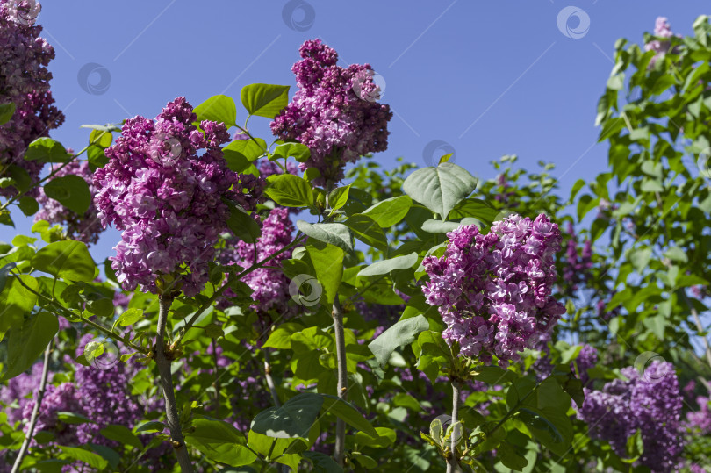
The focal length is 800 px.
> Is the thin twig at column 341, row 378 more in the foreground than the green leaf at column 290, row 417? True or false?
false
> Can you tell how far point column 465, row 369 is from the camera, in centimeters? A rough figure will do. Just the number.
66
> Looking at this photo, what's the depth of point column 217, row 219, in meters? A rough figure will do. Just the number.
0.65
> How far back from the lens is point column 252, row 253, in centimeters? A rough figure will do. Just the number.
102
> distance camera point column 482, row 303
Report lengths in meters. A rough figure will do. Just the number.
0.64
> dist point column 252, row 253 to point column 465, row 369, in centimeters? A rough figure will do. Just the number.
43
